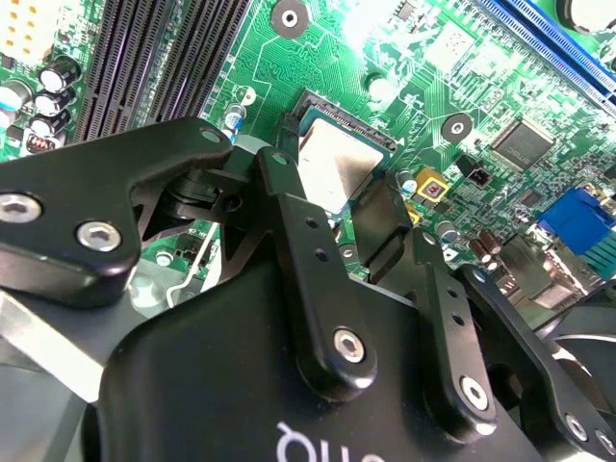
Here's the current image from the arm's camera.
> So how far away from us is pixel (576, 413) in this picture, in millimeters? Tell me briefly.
The camera sees pixel (576, 413) at a depth of 92 millimeters.
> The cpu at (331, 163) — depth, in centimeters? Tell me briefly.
The estimated depth of the cpu at (331, 163) from the camera is 15.1 centimeters.
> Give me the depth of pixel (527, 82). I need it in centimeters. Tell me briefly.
The z-distance from the camera to pixel (527, 82) is 13.8 centimeters.
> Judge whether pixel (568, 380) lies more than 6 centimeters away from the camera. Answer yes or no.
Yes
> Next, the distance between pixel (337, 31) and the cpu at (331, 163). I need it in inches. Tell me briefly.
The segment joining pixel (337, 31) and the cpu at (331, 163) has a length of 1.9 inches.
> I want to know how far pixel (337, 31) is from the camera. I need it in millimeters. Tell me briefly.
The distance between the lens and pixel (337, 31) is 124 millimeters.
